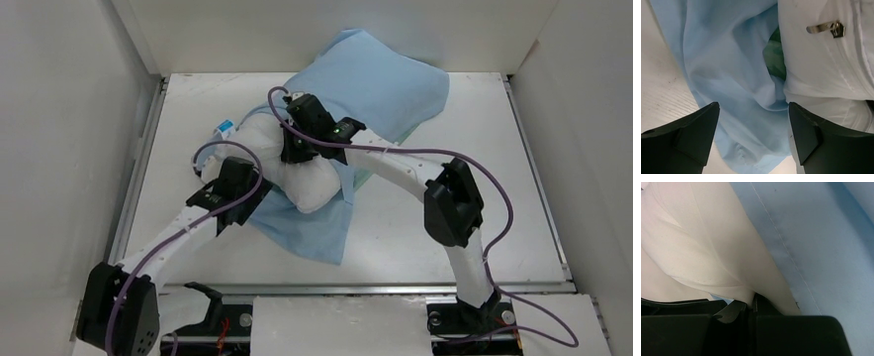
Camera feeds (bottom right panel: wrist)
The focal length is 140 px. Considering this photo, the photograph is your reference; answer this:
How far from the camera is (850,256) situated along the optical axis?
10.2 cm

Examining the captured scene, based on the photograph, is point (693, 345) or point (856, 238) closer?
point (693, 345)

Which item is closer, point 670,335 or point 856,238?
point 670,335

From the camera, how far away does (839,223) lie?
0.104 m

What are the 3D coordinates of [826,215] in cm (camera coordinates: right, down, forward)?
(5.1, -3.8, 10.5)

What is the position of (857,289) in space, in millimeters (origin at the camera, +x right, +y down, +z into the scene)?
(71, 16, 100)

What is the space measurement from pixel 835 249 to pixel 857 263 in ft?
0.058

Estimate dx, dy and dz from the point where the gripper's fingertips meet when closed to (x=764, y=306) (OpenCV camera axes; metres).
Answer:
(0.009, 0.005, -0.061)

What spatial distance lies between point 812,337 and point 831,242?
93mm

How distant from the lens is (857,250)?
0.101 m

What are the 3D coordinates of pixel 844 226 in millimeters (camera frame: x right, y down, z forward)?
(63, -29, 103)

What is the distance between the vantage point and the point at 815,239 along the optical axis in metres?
0.107

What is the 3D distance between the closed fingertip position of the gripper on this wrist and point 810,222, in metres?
0.081

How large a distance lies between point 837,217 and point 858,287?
0.172 ft

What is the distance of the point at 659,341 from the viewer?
0.030m

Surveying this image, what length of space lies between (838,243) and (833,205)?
0.028 m

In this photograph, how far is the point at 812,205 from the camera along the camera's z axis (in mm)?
107

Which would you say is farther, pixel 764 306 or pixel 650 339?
pixel 764 306

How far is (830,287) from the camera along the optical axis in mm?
105

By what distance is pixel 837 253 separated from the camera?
10.4 cm

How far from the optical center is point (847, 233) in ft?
0.337

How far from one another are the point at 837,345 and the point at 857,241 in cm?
9.7

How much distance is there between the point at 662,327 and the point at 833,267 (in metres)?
0.107

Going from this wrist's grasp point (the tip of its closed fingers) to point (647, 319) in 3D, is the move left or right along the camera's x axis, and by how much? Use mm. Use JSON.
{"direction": "left", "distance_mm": 20}
